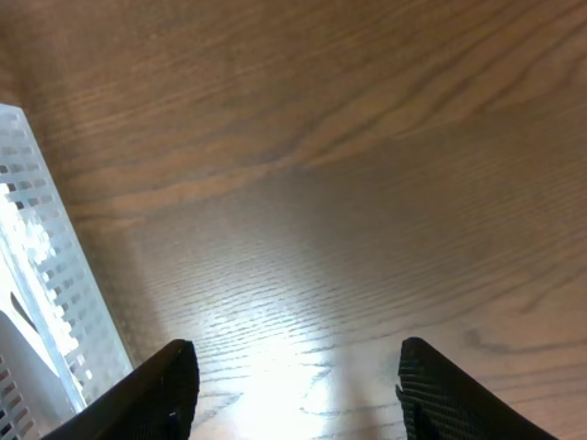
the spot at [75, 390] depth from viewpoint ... 28.7 cm.
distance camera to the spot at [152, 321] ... 36.6 cm.
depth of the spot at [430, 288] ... 35.5 cm.
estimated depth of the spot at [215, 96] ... 32.5 cm.
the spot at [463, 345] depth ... 36.6 cm.
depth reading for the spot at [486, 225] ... 34.3 cm.
